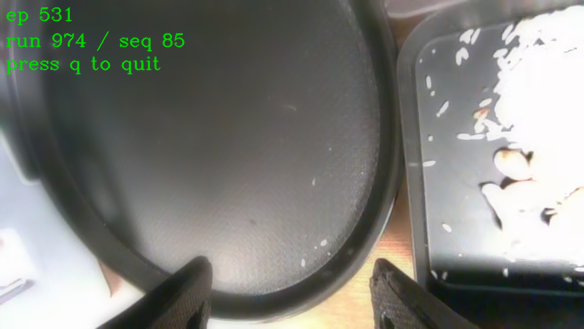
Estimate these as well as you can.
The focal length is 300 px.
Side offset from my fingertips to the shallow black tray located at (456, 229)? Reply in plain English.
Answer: Measured left/right from the fingertips, the shallow black tray located at (456, 229) sits 111 millimeters right.
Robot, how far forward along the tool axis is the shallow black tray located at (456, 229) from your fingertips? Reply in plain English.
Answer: Projected onto the approach axis, the distance from the fingertips to the shallow black tray located at (456, 229) comes to 89 millimeters.
